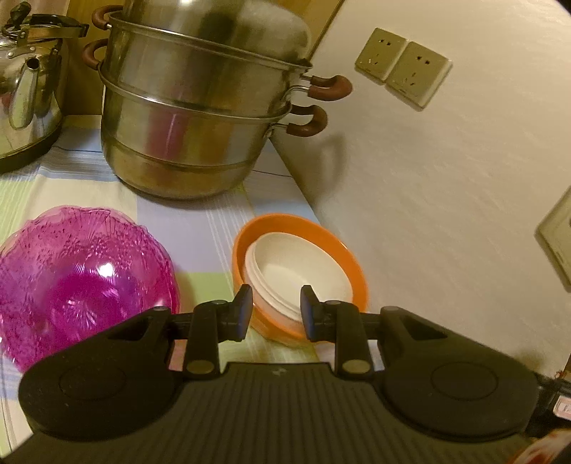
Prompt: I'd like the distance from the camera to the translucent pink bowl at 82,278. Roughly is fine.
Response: 209 millimetres

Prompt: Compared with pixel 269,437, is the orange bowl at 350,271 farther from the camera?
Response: Yes

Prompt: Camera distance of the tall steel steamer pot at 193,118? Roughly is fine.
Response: 256 millimetres

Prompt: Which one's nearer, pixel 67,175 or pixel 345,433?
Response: Pixel 345,433

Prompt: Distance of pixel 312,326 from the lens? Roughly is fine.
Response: 97 millimetres

